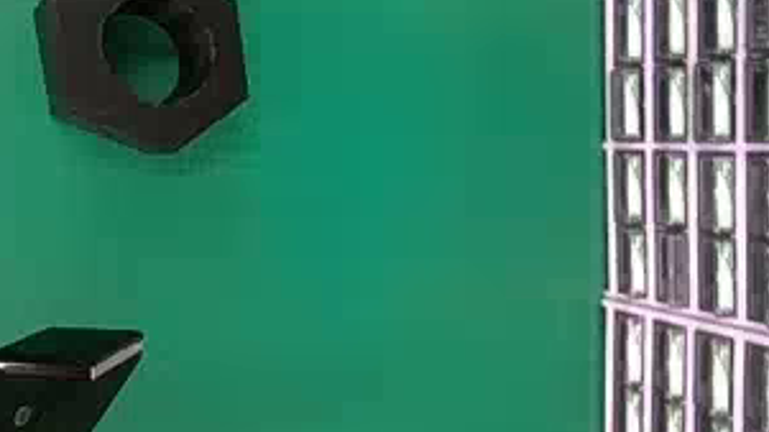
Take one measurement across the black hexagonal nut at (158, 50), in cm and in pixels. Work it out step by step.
Actual size ≈ 8.8 cm
Endpoints: (43, 68), (240, 38)
Size in the image = sqrt((240 - 43)^2 + (68 - 38)^2) = 199 px
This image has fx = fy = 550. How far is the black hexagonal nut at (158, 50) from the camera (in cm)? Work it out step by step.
Distance from the camera = focal length * actual size / size in the image = 550 * 8.8 / 199 = 24.3 cm
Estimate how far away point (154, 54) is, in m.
0.301
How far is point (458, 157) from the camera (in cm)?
45.8
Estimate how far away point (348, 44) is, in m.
0.386
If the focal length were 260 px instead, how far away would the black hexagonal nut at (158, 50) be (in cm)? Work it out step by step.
Distance from the camera = focal length * actual size / size in the image = 260 * 8.8 / 199 = 11.5 cm
